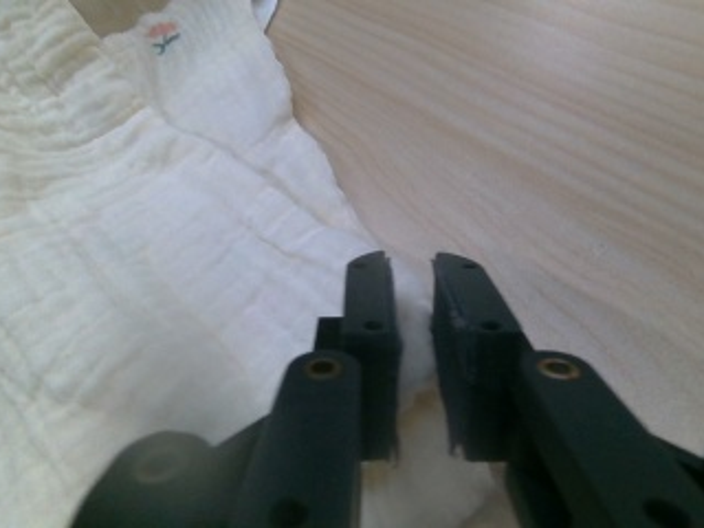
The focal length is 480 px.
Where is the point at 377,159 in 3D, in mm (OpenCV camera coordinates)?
(8, -34, 154)

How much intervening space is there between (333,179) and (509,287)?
0.07 m

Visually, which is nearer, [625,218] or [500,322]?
[500,322]

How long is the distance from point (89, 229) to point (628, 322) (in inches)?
6.62

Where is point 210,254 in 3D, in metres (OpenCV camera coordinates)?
(-0.043, -0.003, 0.146)

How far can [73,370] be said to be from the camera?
0.12 metres

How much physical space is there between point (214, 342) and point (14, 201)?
0.12 meters

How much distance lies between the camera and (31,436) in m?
0.11

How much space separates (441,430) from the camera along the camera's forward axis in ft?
0.29

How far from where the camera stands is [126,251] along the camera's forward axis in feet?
0.52

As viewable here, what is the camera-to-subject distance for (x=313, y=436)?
5.6 centimetres

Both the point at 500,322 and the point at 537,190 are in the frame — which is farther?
the point at 537,190

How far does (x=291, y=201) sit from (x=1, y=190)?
120 millimetres

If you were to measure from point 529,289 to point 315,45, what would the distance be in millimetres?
140

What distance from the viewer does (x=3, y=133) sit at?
8.06 inches

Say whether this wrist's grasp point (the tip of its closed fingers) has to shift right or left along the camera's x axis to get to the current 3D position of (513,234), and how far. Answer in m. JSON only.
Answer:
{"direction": "right", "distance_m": 0.030}

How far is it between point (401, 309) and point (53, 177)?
158mm

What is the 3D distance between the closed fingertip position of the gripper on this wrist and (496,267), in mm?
27

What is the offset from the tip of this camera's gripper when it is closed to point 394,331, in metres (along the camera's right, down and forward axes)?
(-0.006, 0.002, -0.034)

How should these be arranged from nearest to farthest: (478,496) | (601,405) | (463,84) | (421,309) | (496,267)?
(601,405) < (478,496) < (421,309) < (496,267) < (463,84)

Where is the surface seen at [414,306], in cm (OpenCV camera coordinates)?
(1.4, 0.9, 10.3)

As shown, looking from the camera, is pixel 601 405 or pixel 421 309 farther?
pixel 421 309

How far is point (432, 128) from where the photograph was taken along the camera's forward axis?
153mm

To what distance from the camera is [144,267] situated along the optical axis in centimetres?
15.1

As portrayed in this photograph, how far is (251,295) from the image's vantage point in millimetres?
127

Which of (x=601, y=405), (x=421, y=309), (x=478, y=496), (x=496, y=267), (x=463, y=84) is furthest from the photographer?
(x=463, y=84)

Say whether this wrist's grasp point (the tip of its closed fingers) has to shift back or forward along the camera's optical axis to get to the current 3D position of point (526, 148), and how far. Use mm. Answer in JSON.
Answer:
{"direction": "forward", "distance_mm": 25}
